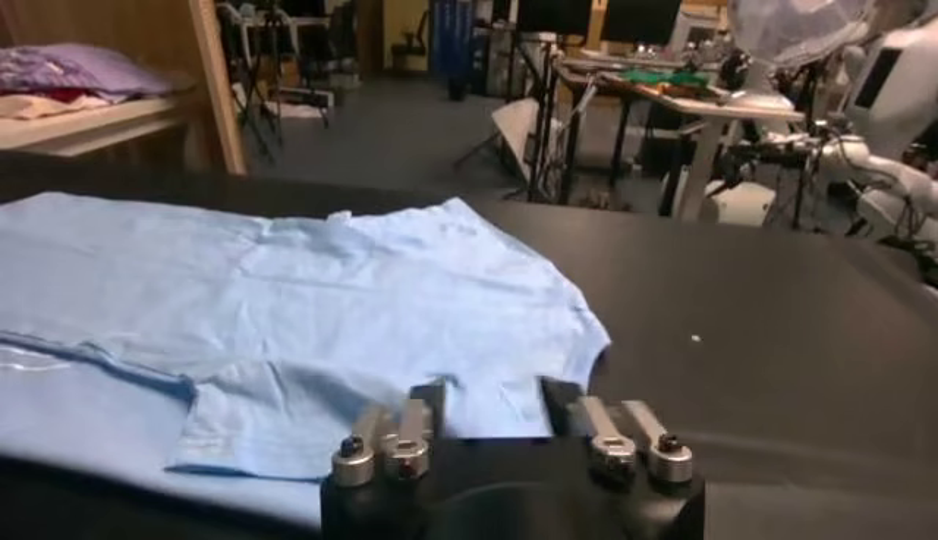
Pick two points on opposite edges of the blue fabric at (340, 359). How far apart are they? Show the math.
Real size ≈ 34.9 cm
Endpoints: (48, 355), (593, 363)
Apparent size = √((593 - 48)² + (363 - 355)²) = 545 px
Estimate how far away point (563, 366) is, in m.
0.32
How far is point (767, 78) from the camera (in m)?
1.40
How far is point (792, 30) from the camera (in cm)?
121.0
